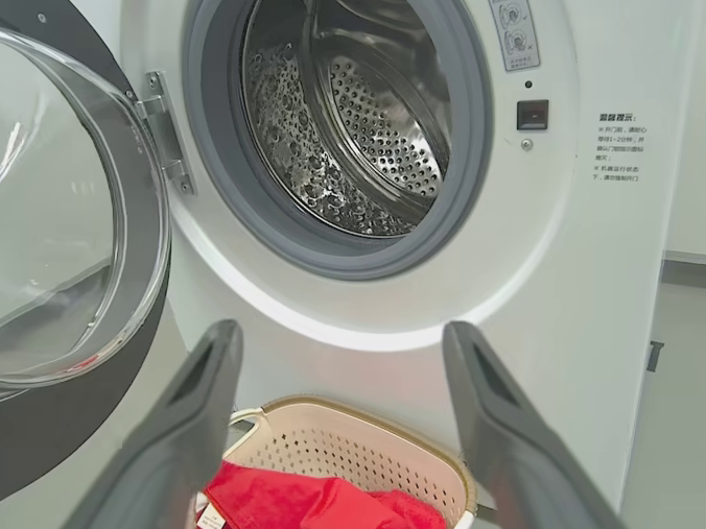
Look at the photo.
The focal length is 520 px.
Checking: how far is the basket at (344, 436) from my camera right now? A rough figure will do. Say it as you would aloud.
sixty-two centimetres
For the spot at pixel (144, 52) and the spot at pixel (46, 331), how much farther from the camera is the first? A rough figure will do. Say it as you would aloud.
twenty centimetres
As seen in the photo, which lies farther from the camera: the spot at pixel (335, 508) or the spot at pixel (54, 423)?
the spot at pixel (335, 508)
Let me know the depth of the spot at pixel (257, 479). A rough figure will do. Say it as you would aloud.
fifty-seven centimetres
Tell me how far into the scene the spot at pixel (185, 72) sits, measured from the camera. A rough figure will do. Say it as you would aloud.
fifty-six centimetres
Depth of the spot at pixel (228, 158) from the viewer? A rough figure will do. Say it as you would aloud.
sixty centimetres
